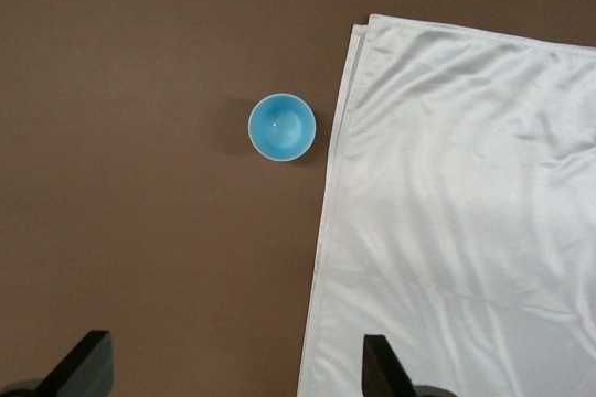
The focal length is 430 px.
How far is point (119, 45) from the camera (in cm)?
56.4
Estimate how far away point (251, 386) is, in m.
0.616
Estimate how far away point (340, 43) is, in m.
0.554
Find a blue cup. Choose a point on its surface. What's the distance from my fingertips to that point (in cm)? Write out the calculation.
Where the fingertips would meet: pixel (238, 353), depth ≈ 16.4 cm
Blue cup: pixel (283, 127), depth ≈ 55.9 cm
Forward = object depth − fingertip depth = 55.9 − 16.4 = 39.5 cm
Right of the fingertips ≈ 3.4 cm
Down from the fingertips ≈ -14.7 cm
Distance = √(forward² + right² + down²) = √(39.5² + 3.4² + (-14.7)²) = 42.3 cm
